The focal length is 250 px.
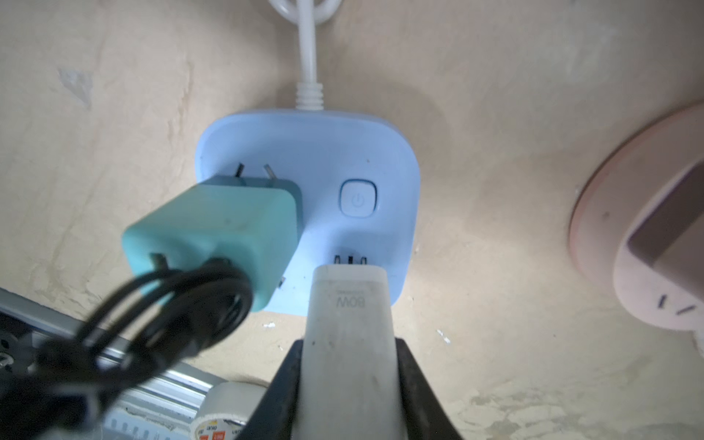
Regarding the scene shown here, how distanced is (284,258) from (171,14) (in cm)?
11.3

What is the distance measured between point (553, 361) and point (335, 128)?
8.87 inches

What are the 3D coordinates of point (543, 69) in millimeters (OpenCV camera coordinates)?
(87, -62, 110)

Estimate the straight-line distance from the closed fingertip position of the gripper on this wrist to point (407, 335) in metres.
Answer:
0.104

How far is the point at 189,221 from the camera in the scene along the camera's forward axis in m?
0.084

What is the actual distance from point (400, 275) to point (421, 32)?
4.31 inches

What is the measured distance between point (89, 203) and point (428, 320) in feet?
0.761

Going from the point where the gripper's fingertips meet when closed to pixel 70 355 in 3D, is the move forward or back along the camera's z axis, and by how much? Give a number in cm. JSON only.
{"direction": "back", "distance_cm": 3.9}

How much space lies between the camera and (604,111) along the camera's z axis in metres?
0.115

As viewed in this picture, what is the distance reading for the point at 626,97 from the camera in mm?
112

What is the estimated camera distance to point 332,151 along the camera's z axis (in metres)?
0.111

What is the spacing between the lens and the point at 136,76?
0.121 meters

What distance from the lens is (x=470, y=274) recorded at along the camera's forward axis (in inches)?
6.21

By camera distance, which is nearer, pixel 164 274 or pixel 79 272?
pixel 164 274

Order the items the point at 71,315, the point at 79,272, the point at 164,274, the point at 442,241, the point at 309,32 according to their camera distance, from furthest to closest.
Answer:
the point at 71,315 → the point at 79,272 → the point at 442,241 → the point at 309,32 → the point at 164,274

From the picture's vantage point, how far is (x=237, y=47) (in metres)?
0.113

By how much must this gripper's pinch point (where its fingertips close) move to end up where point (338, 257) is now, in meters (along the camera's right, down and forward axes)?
(-0.005, -0.032, 0.033)

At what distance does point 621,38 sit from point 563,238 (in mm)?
91

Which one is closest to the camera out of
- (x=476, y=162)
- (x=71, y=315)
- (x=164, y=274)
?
(x=164, y=274)

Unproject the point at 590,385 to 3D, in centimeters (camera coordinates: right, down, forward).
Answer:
(19.1, 12.4, 19.5)

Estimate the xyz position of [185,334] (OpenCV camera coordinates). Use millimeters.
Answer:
(-45, 30, 68)

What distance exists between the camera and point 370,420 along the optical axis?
2.63 inches

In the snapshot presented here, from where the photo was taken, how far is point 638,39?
0.103m

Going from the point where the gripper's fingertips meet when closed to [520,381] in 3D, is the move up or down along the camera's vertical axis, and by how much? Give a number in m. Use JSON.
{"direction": "down", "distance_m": 0.071}

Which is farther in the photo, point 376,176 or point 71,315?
point 71,315

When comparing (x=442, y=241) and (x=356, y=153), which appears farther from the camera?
(x=442, y=241)
